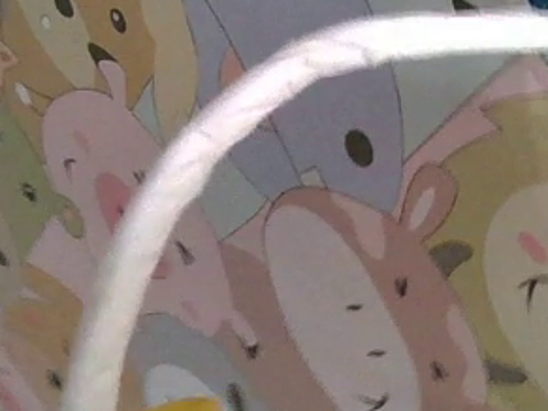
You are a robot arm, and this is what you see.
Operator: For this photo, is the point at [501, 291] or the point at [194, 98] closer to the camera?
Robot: the point at [501, 291]
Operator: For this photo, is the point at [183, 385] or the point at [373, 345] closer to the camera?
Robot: the point at [373, 345]
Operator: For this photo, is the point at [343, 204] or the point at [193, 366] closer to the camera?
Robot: the point at [343, 204]
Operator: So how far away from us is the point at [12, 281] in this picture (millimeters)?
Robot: 230 millimetres
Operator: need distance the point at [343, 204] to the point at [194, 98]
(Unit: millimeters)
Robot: 36 millimetres
